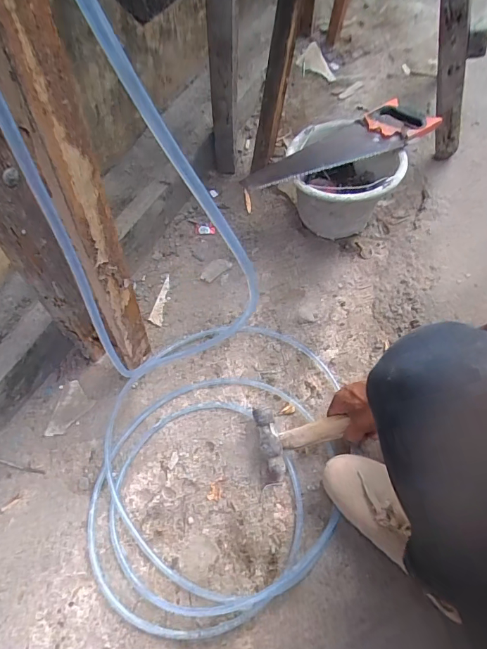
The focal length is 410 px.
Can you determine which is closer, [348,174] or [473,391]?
[473,391]

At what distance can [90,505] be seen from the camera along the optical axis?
63.7 cm

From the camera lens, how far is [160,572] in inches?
23.56

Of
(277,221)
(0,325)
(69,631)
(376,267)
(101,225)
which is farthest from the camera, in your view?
(277,221)

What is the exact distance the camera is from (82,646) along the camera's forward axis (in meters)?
0.55

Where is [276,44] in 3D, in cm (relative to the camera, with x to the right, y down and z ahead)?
(6.3, -54.1, 76.2)

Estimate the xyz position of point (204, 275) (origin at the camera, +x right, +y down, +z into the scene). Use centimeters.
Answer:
(-8.9, -11.3, 91.5)

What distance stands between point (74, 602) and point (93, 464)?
0.624ft

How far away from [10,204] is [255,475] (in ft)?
1.75

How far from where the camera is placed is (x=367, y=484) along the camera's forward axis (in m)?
0.59

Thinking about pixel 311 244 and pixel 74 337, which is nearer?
pixel 74 337

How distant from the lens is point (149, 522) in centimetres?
63.4

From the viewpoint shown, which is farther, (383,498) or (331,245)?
(331,245)

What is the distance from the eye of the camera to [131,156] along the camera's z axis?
82.5 centimetres

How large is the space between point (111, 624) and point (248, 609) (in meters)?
0.19

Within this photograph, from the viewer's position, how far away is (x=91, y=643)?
554 mm

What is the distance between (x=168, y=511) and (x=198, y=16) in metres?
1.12

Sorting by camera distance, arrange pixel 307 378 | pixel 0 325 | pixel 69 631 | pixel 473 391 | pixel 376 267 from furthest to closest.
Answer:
pixel 376 267 → pixel 307 378 → pixel 0 325 → pixel 69 631 → pixel 473 391

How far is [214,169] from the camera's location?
41.18 inches

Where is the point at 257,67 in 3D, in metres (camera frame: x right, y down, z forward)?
(0.042, -0.787, 1.210)

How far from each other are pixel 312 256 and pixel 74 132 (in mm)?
670

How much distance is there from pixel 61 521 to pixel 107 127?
2.359 ft

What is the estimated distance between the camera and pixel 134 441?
0.71 metres
